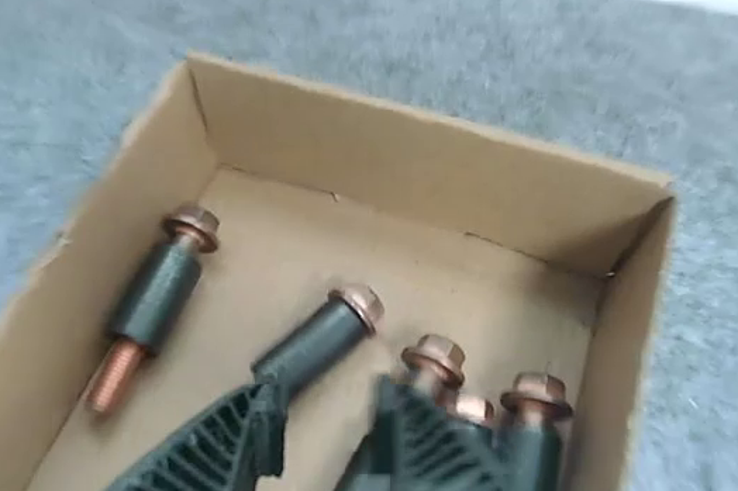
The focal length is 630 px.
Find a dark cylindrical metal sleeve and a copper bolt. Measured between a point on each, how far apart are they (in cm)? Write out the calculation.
Dark cylindrical metal sleeve: pixel (155, 298), depth ≈ 20.0 cm
Copper bolt: pixel (127, 355), depth ≈ 19.6 cm
Offset across the image ≈ 1.9 cm
Depth offset = 20.0 - 19.6 = 0.4 cm
Total distance = √(offset across the image² + depth offset²) = √(1.9² + 0.4²) = 1.9 cm
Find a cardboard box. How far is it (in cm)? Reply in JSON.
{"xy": [517, 246], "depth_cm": 22.3}
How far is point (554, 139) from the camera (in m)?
0.253
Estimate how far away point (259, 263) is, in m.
0.227
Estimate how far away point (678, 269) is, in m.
0.223
